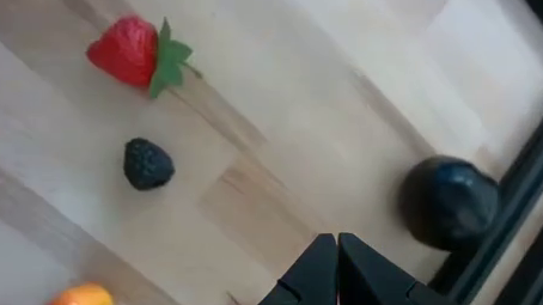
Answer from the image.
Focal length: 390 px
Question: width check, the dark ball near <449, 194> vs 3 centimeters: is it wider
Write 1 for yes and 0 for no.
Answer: 1

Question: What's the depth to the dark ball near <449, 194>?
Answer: 22.4 centimeters

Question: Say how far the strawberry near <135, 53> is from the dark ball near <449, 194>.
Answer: 18.0 centimeters

